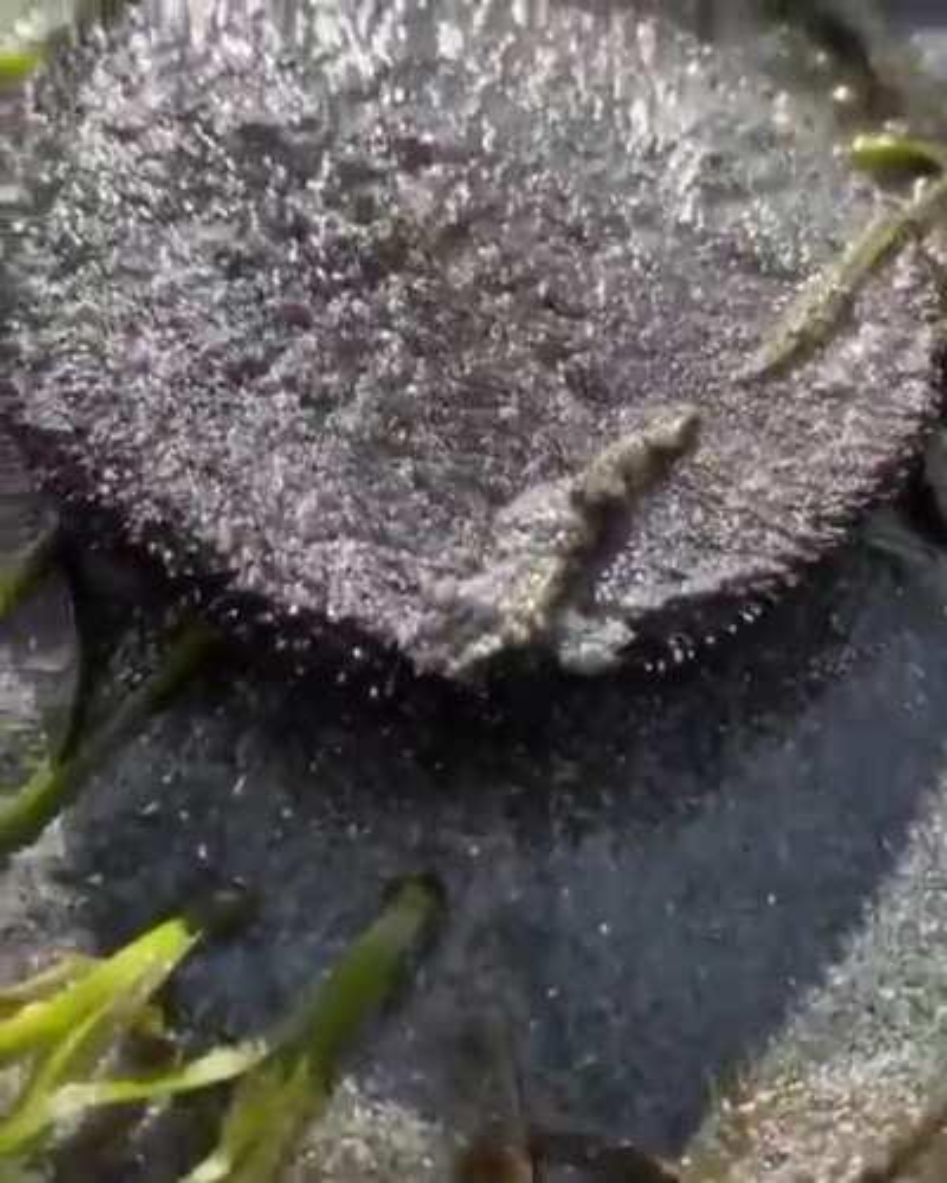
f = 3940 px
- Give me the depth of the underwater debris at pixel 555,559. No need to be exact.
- Around 30 cm
